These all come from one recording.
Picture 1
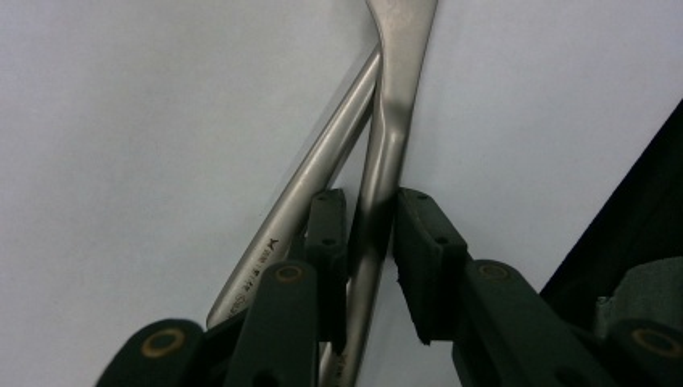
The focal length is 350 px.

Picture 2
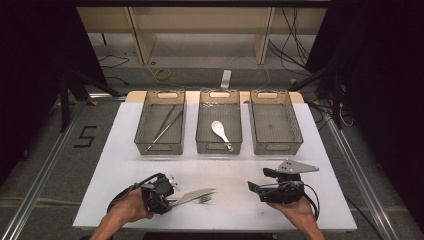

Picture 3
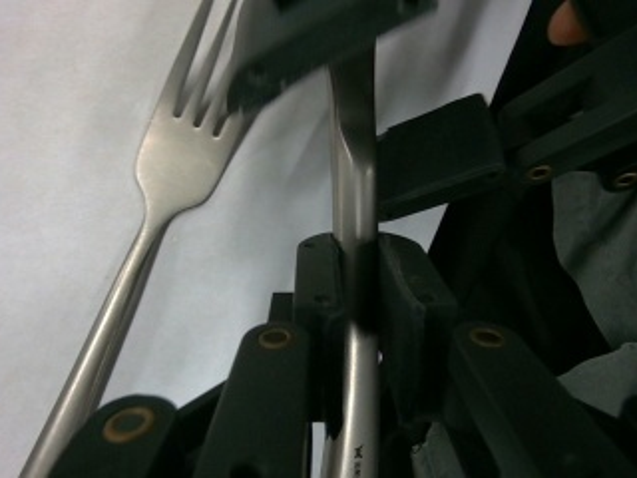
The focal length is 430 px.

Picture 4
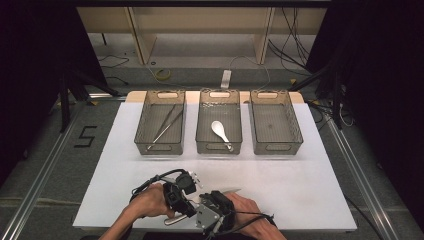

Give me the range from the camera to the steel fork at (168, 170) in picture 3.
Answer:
Close to 12.4 cm.
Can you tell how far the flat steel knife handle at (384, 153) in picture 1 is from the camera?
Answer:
About 9.2 cm.
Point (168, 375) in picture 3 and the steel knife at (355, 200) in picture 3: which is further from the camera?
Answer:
point (168, 375) in picture 3
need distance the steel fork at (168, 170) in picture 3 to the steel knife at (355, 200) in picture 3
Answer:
That's roughly 6.3 cm.
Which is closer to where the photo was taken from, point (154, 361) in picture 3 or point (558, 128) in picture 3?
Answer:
That would be point (558, 128) in picture 3.
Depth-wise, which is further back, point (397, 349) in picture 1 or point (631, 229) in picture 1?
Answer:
Point (631, 229) in picture 1 is further.
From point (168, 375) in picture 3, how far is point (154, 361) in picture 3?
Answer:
Around 0.6 cm, point to point.
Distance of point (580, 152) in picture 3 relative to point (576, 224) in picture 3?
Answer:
I'd say 15.7 cm.
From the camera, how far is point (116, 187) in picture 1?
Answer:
Maybe 10.8 cm.
